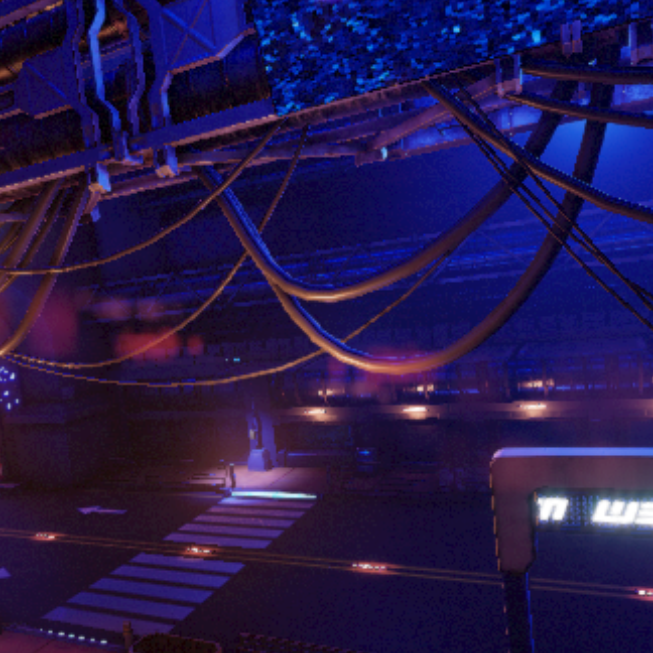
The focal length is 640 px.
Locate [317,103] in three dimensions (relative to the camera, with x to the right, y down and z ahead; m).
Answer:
(-0.13, -2.31, 6.86)

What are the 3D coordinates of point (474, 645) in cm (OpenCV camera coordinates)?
(352, 781, 1587)

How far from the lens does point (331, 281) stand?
29508mm

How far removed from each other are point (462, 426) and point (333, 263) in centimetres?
956

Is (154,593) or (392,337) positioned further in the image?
(392,337)

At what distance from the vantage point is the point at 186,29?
7.43 m

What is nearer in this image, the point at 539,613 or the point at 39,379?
the point at 539,613

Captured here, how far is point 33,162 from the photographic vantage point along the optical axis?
30.2 ft

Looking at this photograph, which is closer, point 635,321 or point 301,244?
point 635,321

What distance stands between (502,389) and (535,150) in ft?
76.8

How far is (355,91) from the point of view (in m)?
6.70

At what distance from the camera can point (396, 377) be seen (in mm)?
30736

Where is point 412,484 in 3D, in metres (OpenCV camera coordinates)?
(3.42, 6.64, 27.15)

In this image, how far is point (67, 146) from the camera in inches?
349

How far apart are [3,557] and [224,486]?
1029 centimetres

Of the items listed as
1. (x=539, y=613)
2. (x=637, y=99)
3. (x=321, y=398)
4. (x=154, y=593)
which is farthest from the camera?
(x=321, y=398)

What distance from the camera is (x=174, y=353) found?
34.9 m

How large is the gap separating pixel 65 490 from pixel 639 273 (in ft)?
94.5

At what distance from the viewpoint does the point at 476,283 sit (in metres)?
30.9

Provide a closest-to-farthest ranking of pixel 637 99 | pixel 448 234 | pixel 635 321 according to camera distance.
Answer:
pixel 448 234, pixel 637 99, pixel 635 321

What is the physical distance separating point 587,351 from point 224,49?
768 inches

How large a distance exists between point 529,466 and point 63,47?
737 cm

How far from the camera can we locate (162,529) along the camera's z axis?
25.8m
